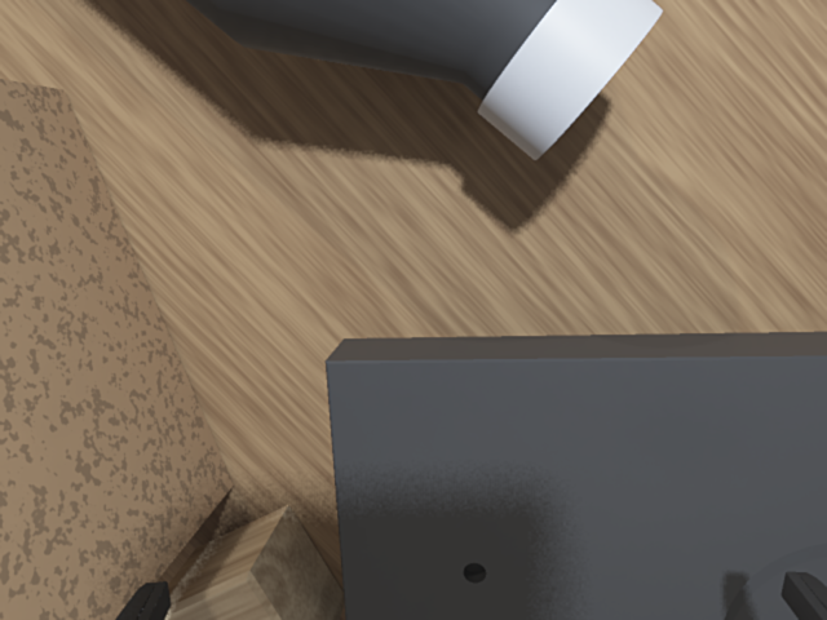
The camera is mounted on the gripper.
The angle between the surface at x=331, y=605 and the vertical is 0°.
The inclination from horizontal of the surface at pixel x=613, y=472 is 0°.
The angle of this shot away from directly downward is 14°.
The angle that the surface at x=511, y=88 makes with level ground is 40°.
